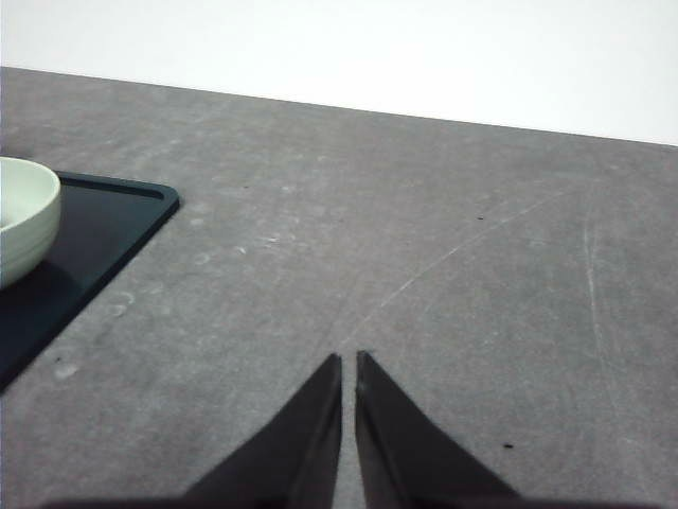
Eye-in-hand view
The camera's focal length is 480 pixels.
- Depth-wise, point <632, 335> or point <181, 381>: which comes first?
A. point <181, 381>
B. point <632, 335>
- A.
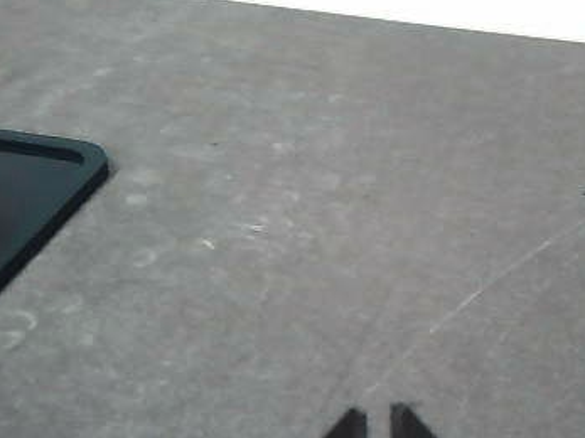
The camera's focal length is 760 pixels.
- Depth-wise, point <19, 68> or point <142, 329>: which comes first?
A. point <142, 329>
B. point <19, 68>
- A.
